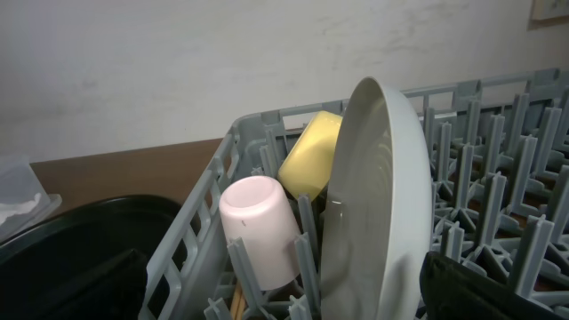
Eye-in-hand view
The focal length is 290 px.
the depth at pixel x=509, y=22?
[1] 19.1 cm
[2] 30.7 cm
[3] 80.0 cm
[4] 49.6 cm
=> 4
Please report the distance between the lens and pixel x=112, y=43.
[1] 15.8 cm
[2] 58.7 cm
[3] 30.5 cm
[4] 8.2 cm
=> 2
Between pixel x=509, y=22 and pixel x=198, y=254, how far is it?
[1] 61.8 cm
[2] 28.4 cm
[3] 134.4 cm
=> 1
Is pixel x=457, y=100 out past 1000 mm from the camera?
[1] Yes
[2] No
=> 2
